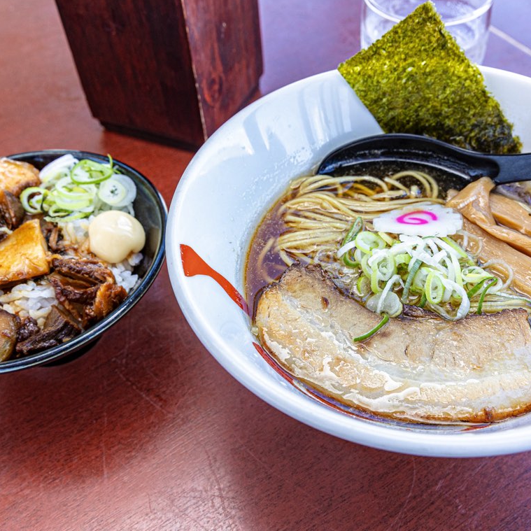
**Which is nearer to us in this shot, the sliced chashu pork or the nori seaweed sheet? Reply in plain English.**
The sliced chashu pork, I think.

